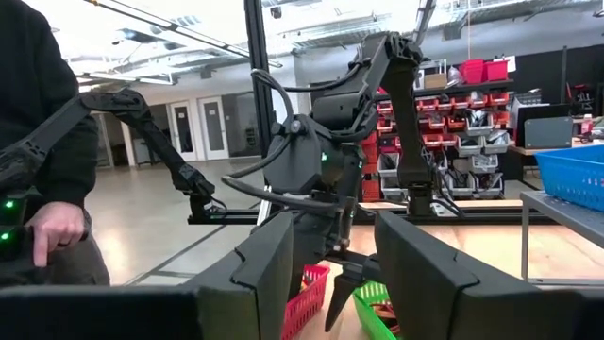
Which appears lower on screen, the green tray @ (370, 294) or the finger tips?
the green tray @ (370, 294)

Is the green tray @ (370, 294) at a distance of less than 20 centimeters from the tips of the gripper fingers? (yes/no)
no

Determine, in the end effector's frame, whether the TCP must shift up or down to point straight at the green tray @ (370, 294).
down

